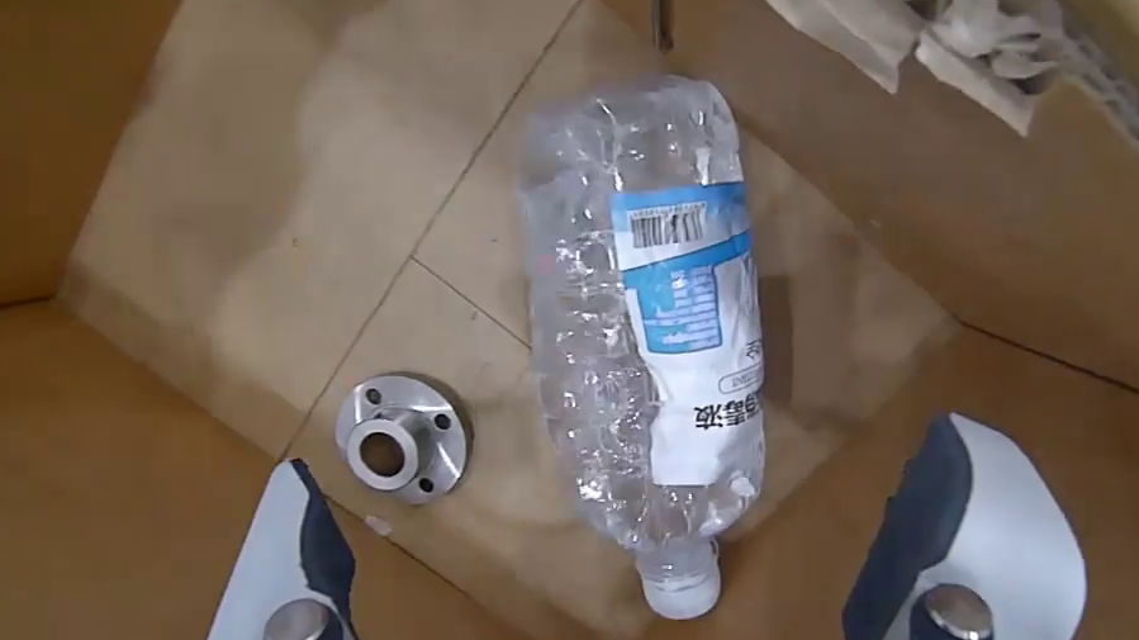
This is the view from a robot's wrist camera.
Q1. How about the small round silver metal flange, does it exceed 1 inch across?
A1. yes

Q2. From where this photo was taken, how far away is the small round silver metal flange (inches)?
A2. approximately 9.6 inches

